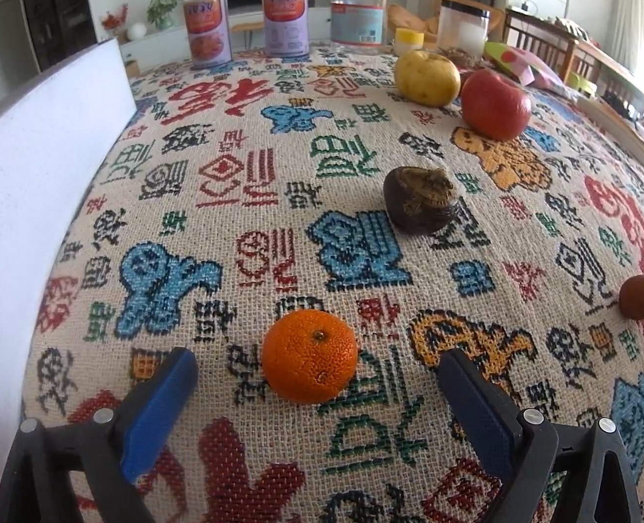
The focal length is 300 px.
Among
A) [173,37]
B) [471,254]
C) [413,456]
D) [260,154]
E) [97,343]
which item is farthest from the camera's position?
[173,37]

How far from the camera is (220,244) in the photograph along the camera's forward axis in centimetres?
14.8

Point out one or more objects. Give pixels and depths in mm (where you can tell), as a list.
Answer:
- tangerine (310, 357): 89 mm
- bench (542, 36)

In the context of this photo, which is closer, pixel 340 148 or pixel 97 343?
pixel 97 343

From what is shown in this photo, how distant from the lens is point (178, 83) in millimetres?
317

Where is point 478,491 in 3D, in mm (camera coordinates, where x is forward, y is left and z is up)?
(77, -59, -85)

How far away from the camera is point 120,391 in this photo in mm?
99

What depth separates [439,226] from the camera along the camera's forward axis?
0.144 metres

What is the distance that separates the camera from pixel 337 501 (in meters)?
0.080

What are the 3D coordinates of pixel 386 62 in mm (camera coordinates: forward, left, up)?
(358, -92, 282)

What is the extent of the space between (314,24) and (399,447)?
2804 millimetres

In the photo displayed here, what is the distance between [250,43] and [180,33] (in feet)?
2.099

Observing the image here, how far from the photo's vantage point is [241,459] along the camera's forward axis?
88 mm

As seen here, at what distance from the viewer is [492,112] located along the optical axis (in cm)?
20.2

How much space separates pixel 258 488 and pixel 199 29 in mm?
481

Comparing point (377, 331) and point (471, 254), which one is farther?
point (471, 254)

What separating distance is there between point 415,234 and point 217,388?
0.381 feet

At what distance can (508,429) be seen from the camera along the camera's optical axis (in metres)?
0.061
